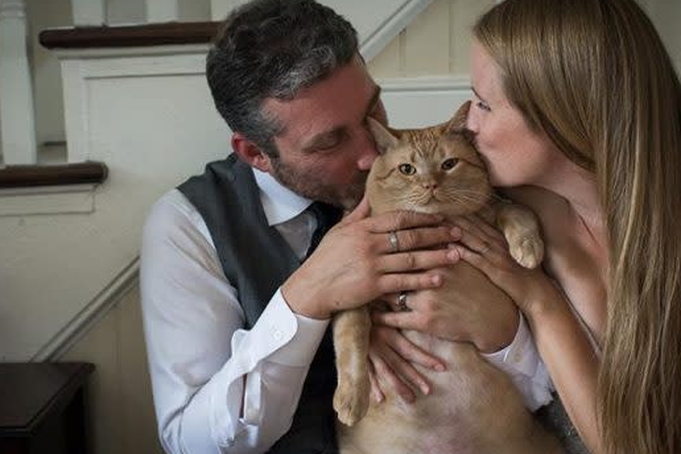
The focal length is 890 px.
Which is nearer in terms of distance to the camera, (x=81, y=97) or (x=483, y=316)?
(x=483, y=316)

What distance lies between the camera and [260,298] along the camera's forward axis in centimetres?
143

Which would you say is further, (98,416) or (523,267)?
(98,416)

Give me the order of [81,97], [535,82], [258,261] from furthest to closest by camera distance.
[81,97], [258,261], [535,82]

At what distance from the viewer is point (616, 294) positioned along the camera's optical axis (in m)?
1.23

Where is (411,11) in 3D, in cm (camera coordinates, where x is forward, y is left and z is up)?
(181, -14, 44)

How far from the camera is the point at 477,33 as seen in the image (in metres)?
1.30

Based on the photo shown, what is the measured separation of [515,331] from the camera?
51.2 inches

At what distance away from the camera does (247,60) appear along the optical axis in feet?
4.62

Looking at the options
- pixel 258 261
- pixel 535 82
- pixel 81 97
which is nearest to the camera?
pixel 535 82

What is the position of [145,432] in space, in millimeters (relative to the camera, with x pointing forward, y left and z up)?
(1865, 411, -433)

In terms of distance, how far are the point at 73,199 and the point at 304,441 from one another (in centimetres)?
69

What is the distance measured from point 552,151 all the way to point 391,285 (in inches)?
11.9

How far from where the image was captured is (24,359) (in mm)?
1766

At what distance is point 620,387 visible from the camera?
1.20 metres

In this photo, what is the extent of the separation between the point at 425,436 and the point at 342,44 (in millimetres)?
619

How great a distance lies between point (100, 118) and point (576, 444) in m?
1.06

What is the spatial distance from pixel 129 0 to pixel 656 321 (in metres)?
1.58

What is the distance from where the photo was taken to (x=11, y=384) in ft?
5.33

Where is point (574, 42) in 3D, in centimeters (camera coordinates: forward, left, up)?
(121, -32, 25)

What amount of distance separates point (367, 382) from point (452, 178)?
1.06ft

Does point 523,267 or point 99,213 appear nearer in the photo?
point 523,267

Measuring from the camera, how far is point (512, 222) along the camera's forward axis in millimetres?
1332
